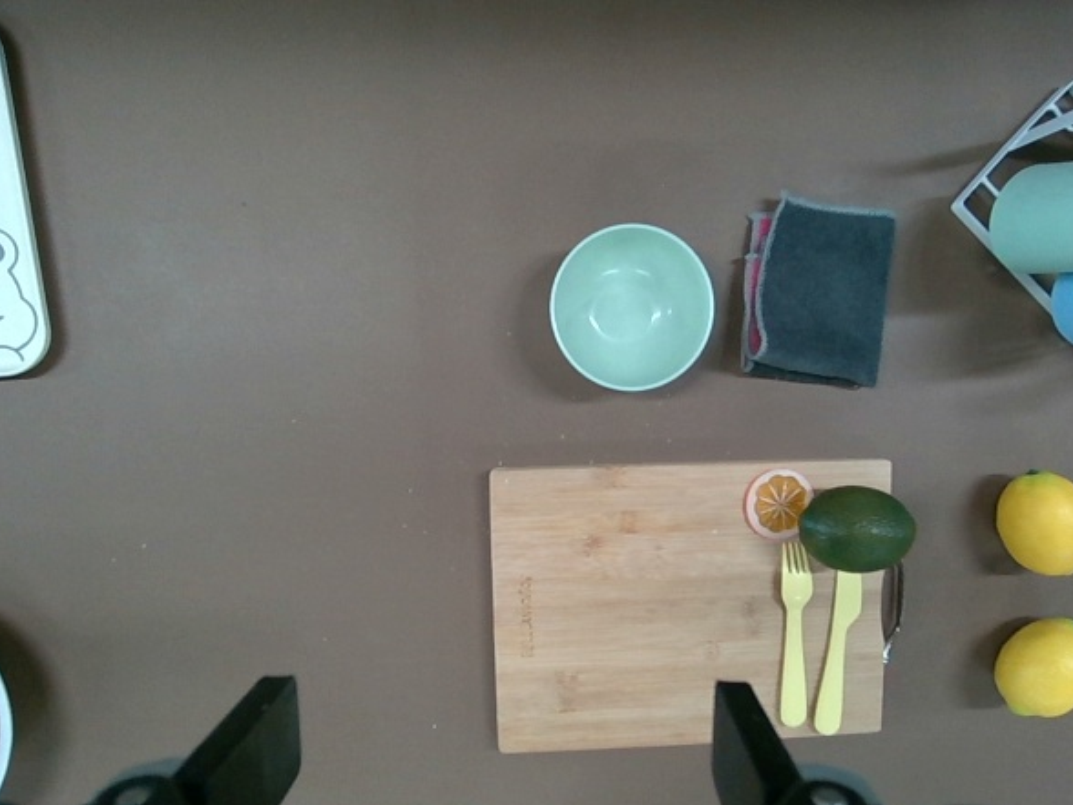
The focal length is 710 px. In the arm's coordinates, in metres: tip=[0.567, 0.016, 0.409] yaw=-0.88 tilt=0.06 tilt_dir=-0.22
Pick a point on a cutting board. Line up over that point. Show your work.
Cutting board: at (683, 605)
Where the gripper would land: (517, 477)
Offset right in the picture ≈ 0.134 m
Offset up in the picture ≈ -0.107 m
Picture right, in the arm's axes = (cos(yaw), sin(yaw)) = (cos(-0.88), sin(-0.88)) = (0.637, -0.771)
Picture up, in the arm's axes = (-sin(yaw), cos(yaw)) = (0.771, 0.637)
Move = offset right × picture right + offset up × picture up = 0.134 × (0.637, -0.771) + (-0.107) × (0.771, 0.637) = (0.003, -0.171) m
Goal = tip + move = (0.567, 0.016) + (0.003, -0.171) = (0.570, -0.155) m
Distance to move = √(0.003² + (-0.171)²) = 0.171 m
Already lined up (within 0.02 m)? 0.171 ≥ 0.02, so no
